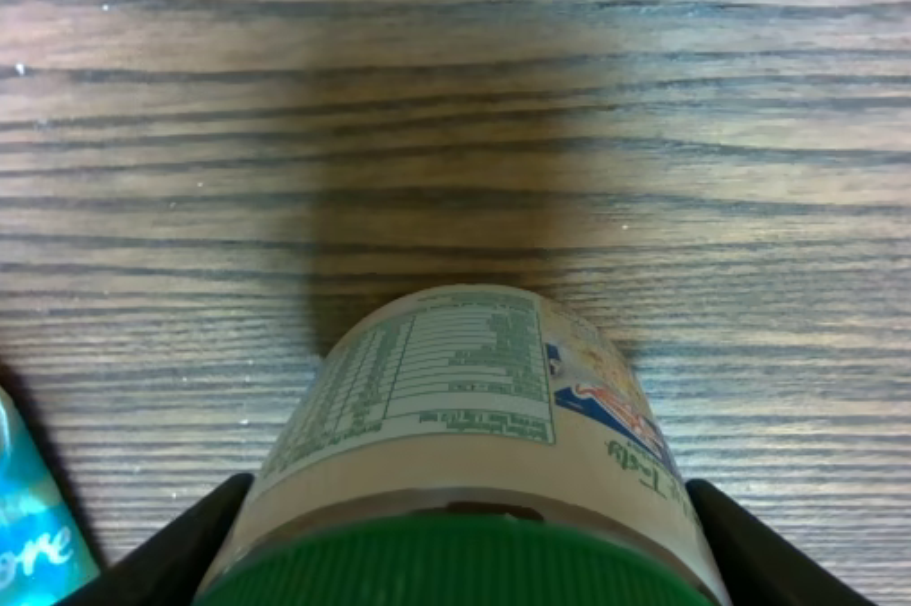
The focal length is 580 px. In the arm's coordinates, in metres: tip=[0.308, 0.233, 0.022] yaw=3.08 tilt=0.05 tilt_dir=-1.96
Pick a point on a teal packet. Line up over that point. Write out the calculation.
Teal packet: at (2, 551)
Going straight down, the gripper lands at: (483, 408)
Gap right in the image ≈ -0.096 m
Gap up in the image ≈ -0.023 m
Image right, in the arm's axes = (cos(yaw), sin(yaw)) = (cos(3.08), sin(3.08)) = (-0.998, 0.062)
Image up, in the arm's axes = (-sin(yaw), cos(yaw)) = (-0.062, -0.998)
Move = gap right × image right + gap up × image up = -0.096 × (-0.998, 0.062) + (-0.023) × (-0.062, -0.998) = (0.097, 0.017) m
Target = tip + move = (0.308, 0.233) + (0.097, 0.017) = (0.405, 0.250) m
Distance to move = √(0.097² + 0.017²) = 0.098 m
Already lined up (within 0.02 m)? 0.098 ≥ 0.02, so no
